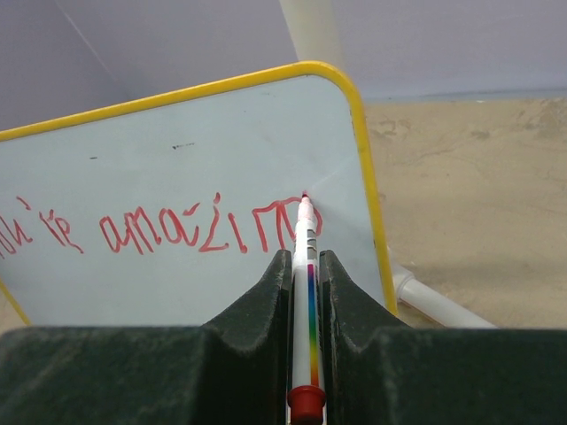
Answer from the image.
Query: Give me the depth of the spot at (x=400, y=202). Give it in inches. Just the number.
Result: 17.7
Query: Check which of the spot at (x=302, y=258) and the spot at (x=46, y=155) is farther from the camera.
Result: spot at (x=46, y=155)
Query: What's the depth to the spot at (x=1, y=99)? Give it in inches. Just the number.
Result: 26.5
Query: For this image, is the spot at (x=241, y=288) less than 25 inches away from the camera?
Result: Yes.
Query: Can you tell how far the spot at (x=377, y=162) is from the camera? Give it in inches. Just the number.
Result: 19.8
